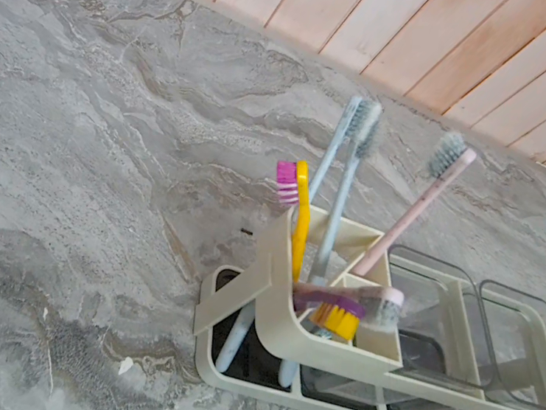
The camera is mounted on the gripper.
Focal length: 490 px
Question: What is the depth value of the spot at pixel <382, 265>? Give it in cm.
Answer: 31.7

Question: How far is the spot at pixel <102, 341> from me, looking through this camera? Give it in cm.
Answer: 31.1

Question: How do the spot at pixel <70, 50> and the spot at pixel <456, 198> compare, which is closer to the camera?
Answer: spot at pixel <70, 50>

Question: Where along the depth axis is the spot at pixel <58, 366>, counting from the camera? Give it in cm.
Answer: 28.8

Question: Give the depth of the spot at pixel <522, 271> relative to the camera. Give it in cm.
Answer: 61.6

